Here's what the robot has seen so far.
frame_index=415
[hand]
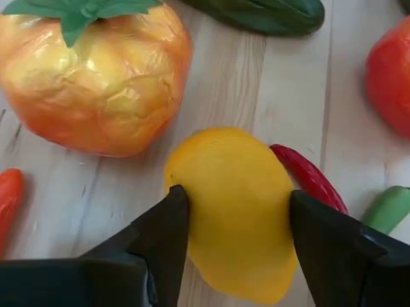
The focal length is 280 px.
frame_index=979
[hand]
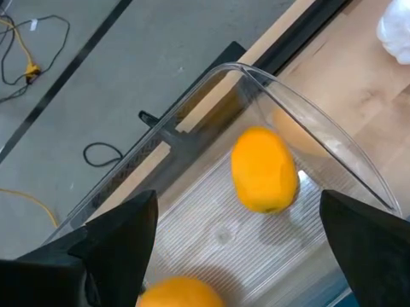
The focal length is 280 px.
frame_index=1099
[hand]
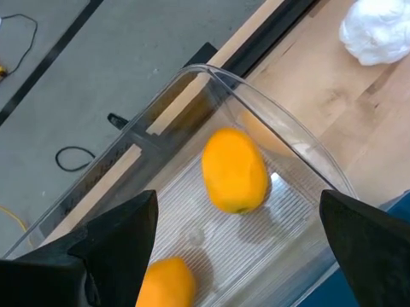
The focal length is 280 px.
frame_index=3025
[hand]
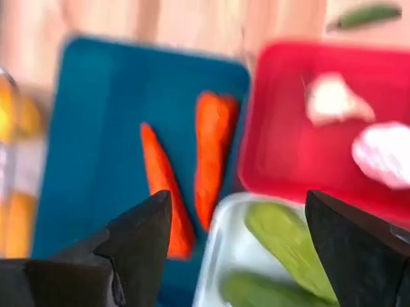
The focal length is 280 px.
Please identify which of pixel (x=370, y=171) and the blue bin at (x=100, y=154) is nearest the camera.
pixel (x=370, y=171)
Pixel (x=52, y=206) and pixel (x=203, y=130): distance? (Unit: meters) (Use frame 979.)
1.528
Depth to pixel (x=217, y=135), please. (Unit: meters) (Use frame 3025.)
0.265
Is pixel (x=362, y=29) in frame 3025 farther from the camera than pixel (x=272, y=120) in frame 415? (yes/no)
yes
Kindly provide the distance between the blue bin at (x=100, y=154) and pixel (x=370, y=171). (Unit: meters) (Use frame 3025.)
0.287
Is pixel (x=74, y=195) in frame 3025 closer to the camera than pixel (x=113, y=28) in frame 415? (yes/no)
no
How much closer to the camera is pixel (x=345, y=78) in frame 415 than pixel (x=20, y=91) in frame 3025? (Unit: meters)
0.195
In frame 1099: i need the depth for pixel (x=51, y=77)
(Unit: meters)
1.555
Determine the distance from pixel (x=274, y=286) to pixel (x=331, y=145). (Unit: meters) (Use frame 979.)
0.155
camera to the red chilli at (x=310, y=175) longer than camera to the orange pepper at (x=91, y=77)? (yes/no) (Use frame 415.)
yes
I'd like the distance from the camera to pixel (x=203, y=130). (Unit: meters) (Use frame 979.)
0.287
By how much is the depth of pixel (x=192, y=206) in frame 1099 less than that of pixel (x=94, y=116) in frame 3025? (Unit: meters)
0.044
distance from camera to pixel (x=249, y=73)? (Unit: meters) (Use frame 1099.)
0.288
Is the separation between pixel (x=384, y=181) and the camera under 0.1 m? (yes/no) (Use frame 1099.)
no
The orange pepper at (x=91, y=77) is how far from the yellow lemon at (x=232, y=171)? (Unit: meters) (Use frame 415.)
0.055
